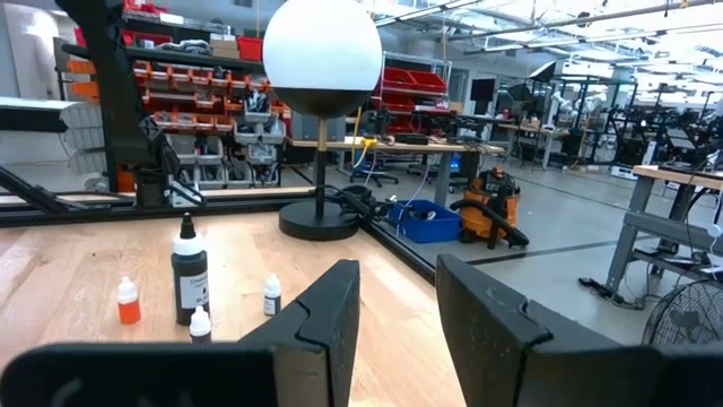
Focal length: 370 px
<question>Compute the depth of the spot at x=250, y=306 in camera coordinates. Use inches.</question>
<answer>Roughly 17.0 inches.</answer>
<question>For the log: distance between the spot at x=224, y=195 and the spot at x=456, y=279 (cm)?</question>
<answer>The distance is about 78.4 centimetres.</answer>
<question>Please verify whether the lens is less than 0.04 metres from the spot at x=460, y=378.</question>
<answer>no</answer>
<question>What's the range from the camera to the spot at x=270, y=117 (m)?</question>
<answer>Its depth is about 2.335 metres.</answer>
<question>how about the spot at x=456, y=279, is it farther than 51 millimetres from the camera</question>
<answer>yes</answer>
